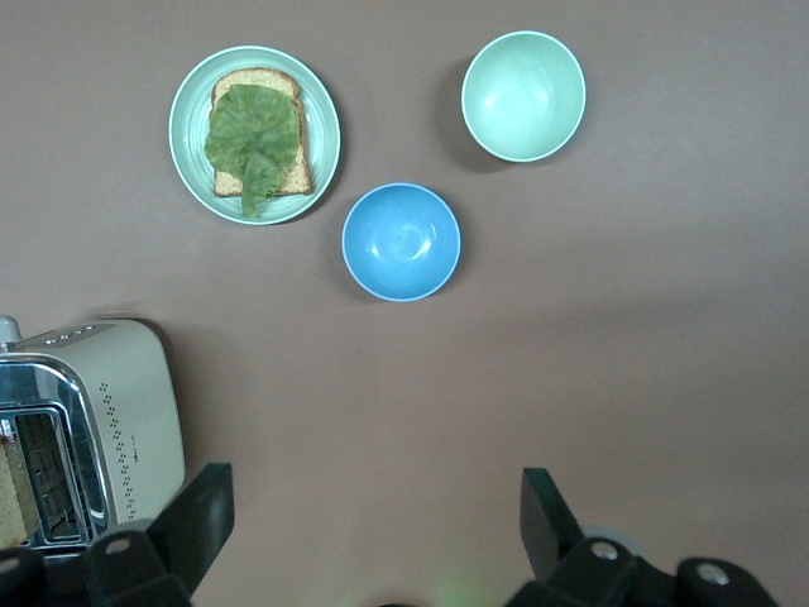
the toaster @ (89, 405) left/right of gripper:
Left
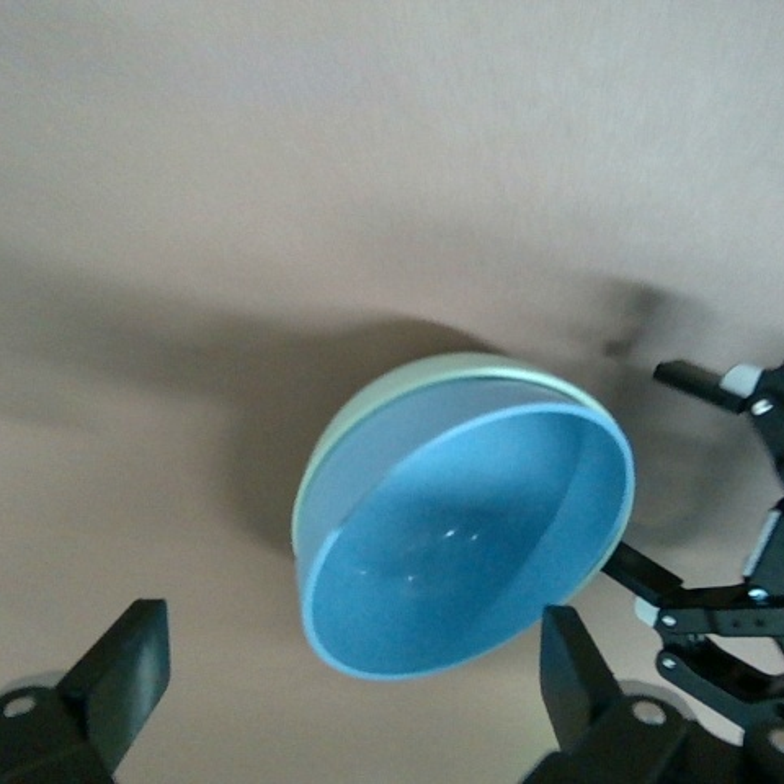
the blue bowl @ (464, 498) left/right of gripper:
Right
